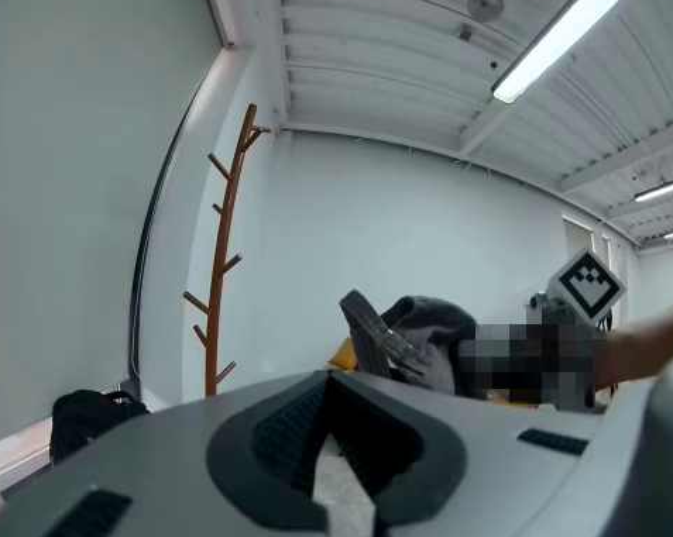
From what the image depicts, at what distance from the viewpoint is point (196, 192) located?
763 millimetres

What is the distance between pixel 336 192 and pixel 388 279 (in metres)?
0.90

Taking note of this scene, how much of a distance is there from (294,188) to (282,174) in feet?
0.56

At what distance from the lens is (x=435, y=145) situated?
1.88 meters

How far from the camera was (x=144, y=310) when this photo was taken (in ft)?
2.26

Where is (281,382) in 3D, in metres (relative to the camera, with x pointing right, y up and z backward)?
(-0.025, -0.054, -0.090)

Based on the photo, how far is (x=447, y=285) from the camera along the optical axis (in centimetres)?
188.6

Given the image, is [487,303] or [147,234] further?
[487,303]

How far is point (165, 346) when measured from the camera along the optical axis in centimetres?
68.6

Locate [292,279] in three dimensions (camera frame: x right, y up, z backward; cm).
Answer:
(-36.0, -9.3, -172.2)

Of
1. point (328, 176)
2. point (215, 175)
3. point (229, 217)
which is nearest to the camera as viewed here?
point (229, 217)

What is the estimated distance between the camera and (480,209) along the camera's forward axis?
80.13 inches

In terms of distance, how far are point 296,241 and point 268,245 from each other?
0.24 m

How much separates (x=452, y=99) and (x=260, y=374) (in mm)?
2901

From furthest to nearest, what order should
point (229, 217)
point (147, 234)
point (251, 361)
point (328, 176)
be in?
1. point (328, 176)
2. point (251, 361)
3. point (147, 234)
4. point (229, 217)

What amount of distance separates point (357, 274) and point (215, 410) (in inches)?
68.49

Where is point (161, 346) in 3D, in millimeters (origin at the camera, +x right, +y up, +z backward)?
(-710, -318, -684)

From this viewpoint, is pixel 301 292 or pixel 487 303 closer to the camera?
pixel 301 292

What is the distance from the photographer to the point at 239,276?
1.29 meters

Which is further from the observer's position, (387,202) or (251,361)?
(387,202)

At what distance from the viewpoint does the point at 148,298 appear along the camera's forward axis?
0.70m

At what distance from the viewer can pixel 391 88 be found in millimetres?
1451

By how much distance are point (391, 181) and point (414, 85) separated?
86.8 cm
